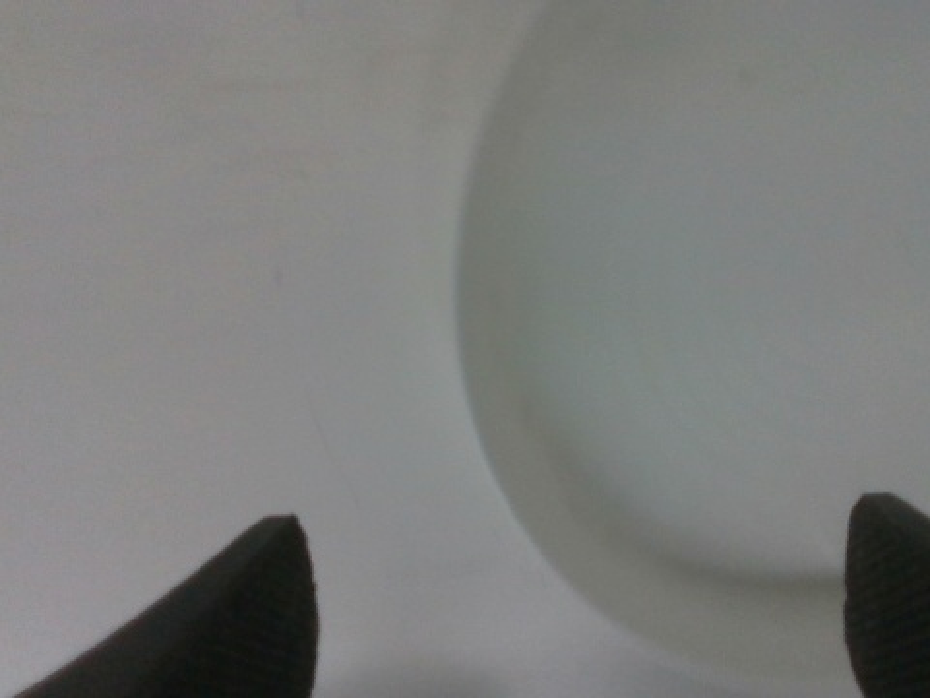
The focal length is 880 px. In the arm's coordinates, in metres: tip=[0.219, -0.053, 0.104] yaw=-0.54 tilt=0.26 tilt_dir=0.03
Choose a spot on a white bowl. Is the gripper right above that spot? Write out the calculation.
White bowl: pixel (791, 291)
Spot straight below the gripper: (506, 430)
Offset right in the picture ~ 0.063 m
Offset up in the picture ~ 0.026 m
Picture right, in the arm's axes = (cos(yaw), sin(yaw)) = (cos(-0.54), sin(-0.54)) = (0.858, -0.514)
Picture up, in the arm's axes = (-sin(yaw), cos(yaw)) = (0.514, 0.858)
Move = offset right * picture right + offset up * picture up = 0.063 * (0.858, -0.514) + 0.026 * (0.514, 0.858) = (0.067, -0.010) m
New position = tip + move = (0.219, -0.053) + (0.067, -0.010) = (0.286, -0.063) m
Length of the move = sqrt(0.067**2 + (-0.010)**2) = 0.068 m
Lined up (within 0.02 m)? 0.068 >= 0.02, so no
